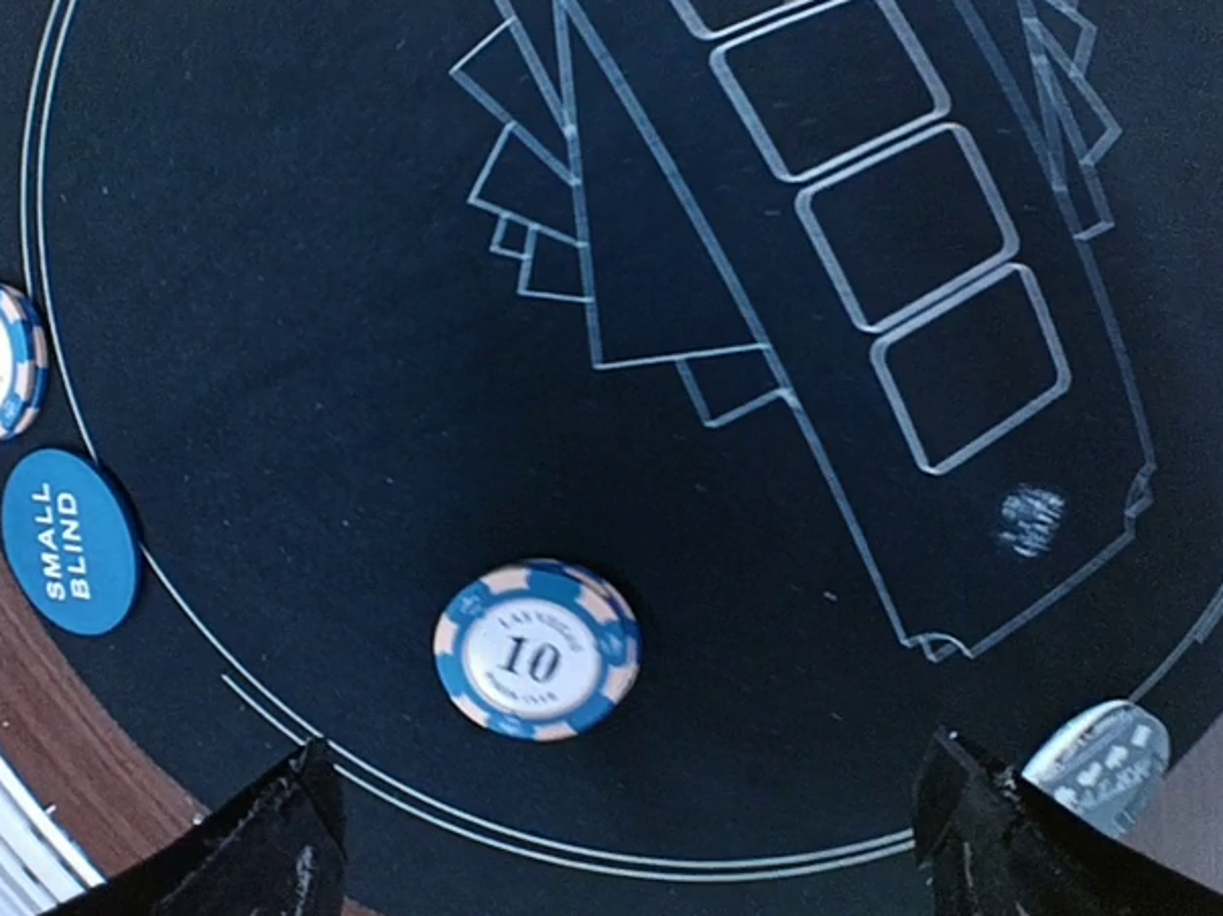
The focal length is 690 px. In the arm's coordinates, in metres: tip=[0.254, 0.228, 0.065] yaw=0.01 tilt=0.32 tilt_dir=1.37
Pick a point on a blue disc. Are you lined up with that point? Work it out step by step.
Blue disc: at (68, 525)
Going straight down, the gripper lands at: (621, 670)
Error right in the picture ≈ -0.135 m
Error up in the picture ≈ 0.029 m
Picture right, in the arm's axes = (cos(yaw), sin(yaw)) = (cos(0.01), sin(0.01)) = (1.000, 0.010)
Picture up, in the arm's axes = (-sin(yaw), cos(yaw)) = (-0.010, 1.000)
Move = error right × picture right + error up × picture up = -0.135 × (1.000, 0.010) + 0.029 × (-0.010, 1.000) = (-0.135, 0.028) m
New position = tip + move = (0.254, 0.228) + (-0.135, 0.028) = (0.119, 0.256) m
Length of the move = √((-0.135)² + 0.028²) = 0.138 m
Lined up (within 0.02 m)? 0.138 ≥ 0.02, so no
